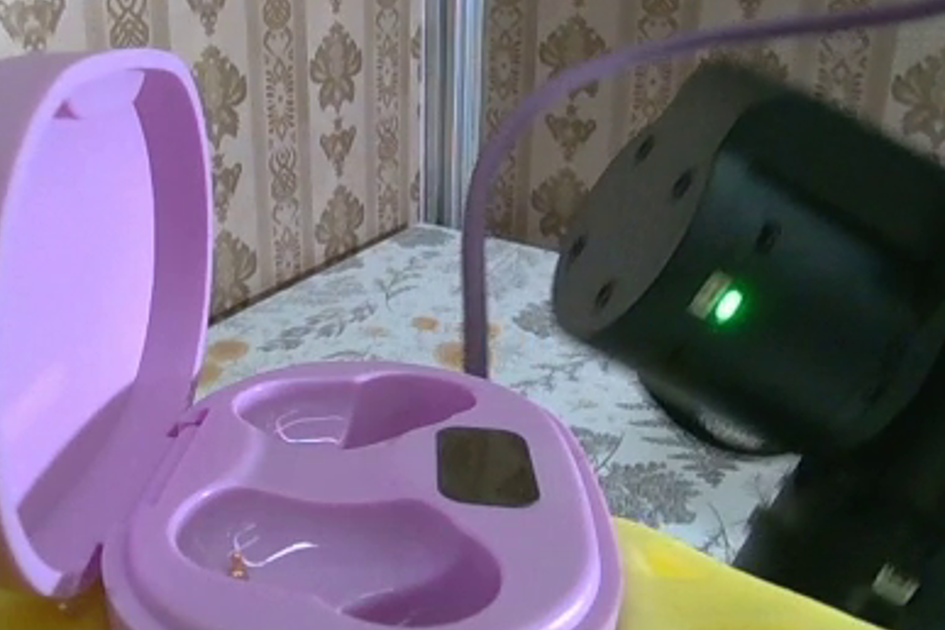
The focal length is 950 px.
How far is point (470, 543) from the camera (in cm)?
7.1
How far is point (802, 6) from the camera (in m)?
0.703
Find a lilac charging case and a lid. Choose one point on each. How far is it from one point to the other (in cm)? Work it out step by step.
Lilac charging case: pixel (357, 562), depth ~ 7.4 cm
Lid: pixel (37, 318), depth ~ 8.2 cm
Offset in the image plane ~ 3.3 cm
Depth offset = 8.2 - 7.4 = 0.8 cm
Total distance = sqrt(offset in the image plane**2 + depth offset**2) = sqrt(3.3**2 + 0.8**2) = 3.4 cm
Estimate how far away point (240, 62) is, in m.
0.690
